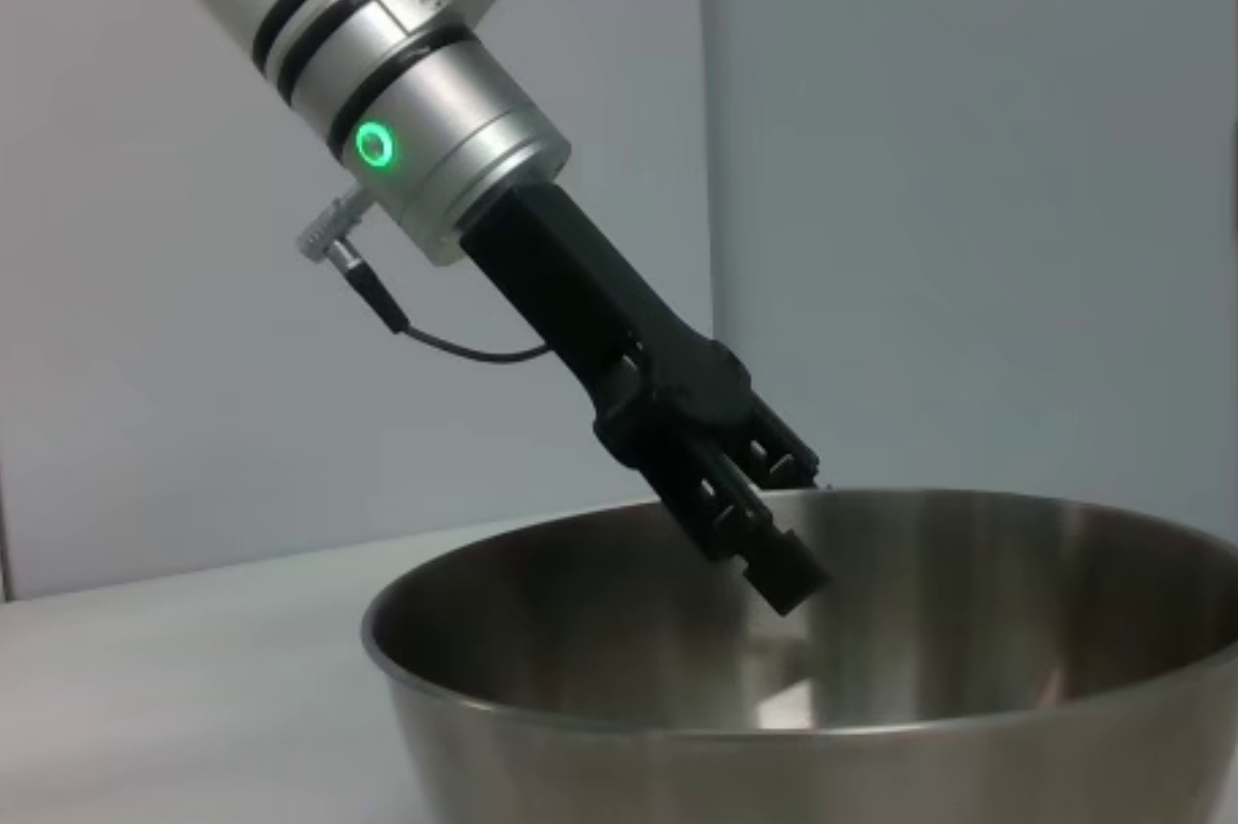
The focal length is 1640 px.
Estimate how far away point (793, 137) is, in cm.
88.4
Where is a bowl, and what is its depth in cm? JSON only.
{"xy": [904, 811], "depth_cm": 29.6}
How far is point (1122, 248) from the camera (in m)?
0.666
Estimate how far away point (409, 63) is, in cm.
43.8
